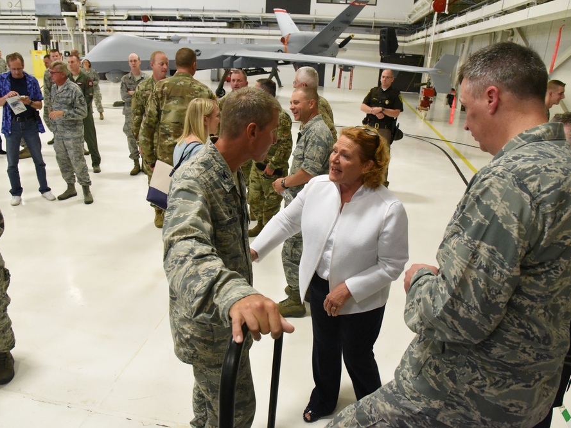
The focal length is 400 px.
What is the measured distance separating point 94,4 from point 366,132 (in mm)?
25494

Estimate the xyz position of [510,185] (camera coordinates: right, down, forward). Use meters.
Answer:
(0.57, -0.07, 1.01)

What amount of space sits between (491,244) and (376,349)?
2.24 metres

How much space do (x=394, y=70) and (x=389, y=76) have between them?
12.7ft

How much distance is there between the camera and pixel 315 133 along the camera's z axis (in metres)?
3.05

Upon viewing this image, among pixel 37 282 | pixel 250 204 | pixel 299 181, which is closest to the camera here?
pixel 299 181

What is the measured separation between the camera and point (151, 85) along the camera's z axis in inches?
201

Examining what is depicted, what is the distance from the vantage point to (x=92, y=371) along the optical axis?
107 inches

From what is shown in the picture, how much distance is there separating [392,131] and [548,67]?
5.97m

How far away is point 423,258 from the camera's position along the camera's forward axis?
437cm

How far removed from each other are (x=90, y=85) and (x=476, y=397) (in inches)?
299

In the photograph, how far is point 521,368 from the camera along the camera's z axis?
3.67ft

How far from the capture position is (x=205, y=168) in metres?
1.47

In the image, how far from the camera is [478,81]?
1.15 metres

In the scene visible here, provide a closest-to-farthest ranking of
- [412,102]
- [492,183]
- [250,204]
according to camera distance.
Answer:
[492,183] → [250,204] → [412,102]

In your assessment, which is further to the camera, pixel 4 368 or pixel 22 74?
pixel 22 74

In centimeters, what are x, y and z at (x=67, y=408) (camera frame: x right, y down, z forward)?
(-133, 118, 241)

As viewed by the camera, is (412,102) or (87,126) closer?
(87,126)

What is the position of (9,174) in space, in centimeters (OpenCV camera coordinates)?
(-364, -52, 523)

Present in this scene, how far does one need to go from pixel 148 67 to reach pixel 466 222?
1476cm

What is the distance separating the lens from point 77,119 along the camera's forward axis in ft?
17.2

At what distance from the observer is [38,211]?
17.2 feet

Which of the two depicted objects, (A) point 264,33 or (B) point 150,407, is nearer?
(B) point 150,407
